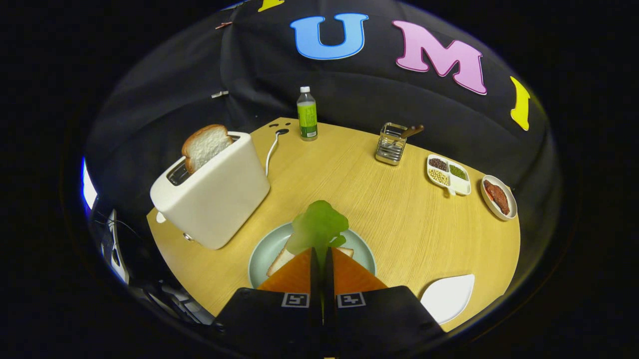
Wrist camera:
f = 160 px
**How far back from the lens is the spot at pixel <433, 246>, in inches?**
From the lens, the spot at pixel <433, 246> is about 10.0 inches away.

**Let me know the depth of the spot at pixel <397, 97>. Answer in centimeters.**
The range from the camera to the spot at pixel <397, 97> is 47.3 centimeters.

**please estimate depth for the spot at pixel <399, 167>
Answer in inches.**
From the viewpoint of this photo, the spot at pixel <399, 167> is 17.3 inches away.

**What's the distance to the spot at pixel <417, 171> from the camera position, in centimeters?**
Relative to the camera, the spot at pixel <417, 171> sits at a depth of 42.5 centimeters.

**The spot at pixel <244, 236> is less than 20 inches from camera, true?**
yes

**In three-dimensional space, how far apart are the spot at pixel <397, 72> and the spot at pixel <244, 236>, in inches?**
The real-world distance between the spot at pixel <397, 72> and the spot at pixel <244, 236> is approximately 28.2 inches.

